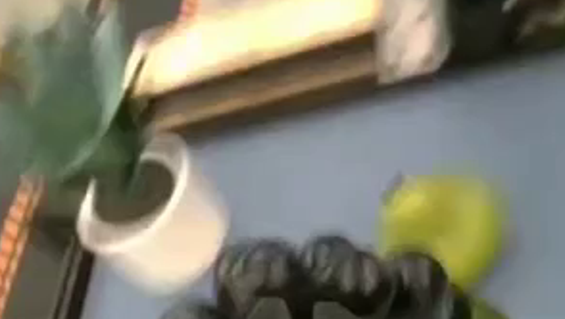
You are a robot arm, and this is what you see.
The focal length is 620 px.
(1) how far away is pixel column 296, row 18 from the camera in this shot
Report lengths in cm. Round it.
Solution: 62 centimeters
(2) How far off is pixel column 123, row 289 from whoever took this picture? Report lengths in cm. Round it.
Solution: 52 centimeters
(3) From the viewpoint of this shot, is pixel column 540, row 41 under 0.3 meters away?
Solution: No
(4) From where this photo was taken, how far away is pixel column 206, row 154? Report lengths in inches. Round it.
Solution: 23 inches
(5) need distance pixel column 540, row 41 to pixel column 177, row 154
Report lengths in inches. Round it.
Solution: 12 inches
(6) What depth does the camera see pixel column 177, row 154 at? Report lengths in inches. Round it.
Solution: 19 inches
